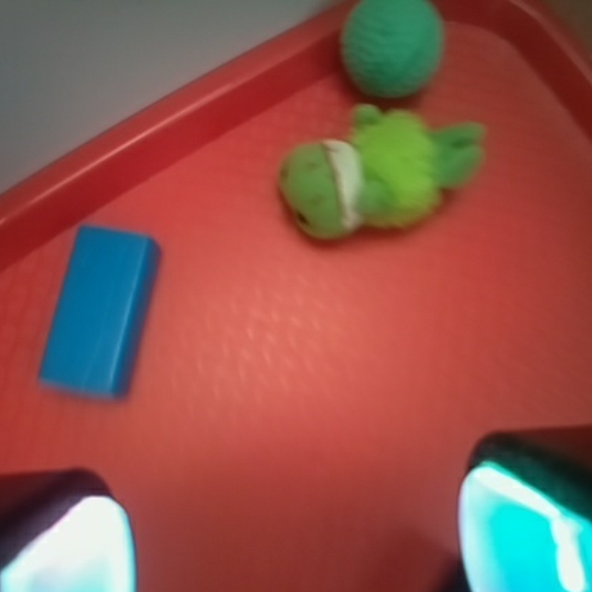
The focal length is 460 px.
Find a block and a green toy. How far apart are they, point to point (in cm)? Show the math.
Block: at (112, 264), depth ≈ 16.3 cm
Green toy: at (384, 179), depth ≈ 15.7 cm
Offset in the image plane ≈ 10.1 cm
Depth offset = 16.3 - 15.7 = 0.6 cm
Distance = √(offset in the image plane² + depth offset²) = √(10.1² + 0.6²) = 10.1 cm
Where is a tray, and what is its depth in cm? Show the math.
Position in the image: (316, 391)
Edge pixels: (144, 111), (442, 573)
Span in pixels = √((442 - 144)² + (573 - 111)²) = 550 px
Physical span ≈ 21.1 cm
Distance from the camera = focal length · physical span / span in pixels = 460 · 21.1 / 550 = 17.6 cm
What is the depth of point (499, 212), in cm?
19.3
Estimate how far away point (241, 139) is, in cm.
18.9
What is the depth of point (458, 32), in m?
0.204
